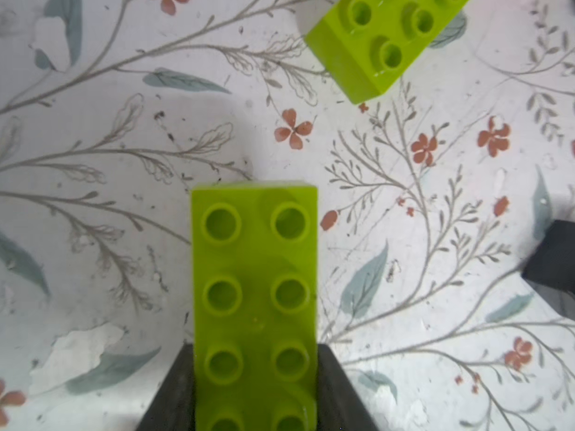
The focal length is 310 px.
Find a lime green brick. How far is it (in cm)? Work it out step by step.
Pixel: (255, 239)
Edges: (194, 315), (315, 315)
Apparent size = 315 - 194 = 121 px
Real size ≈ 2.9 cm
Depth = focal length · real size / apparent size = 310 · 2.9 / 121 = 7.4 cm
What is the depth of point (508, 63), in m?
0.132
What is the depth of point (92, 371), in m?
0.104
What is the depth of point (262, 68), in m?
0.111
